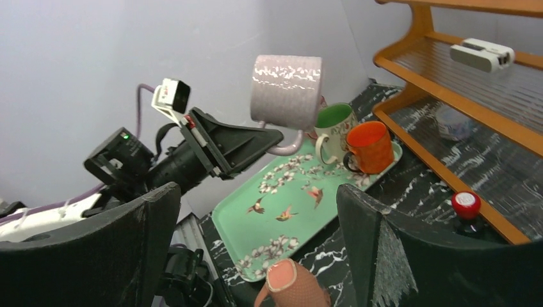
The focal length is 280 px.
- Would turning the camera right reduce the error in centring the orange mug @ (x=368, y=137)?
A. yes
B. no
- A.
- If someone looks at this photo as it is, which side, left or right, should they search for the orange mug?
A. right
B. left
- A.
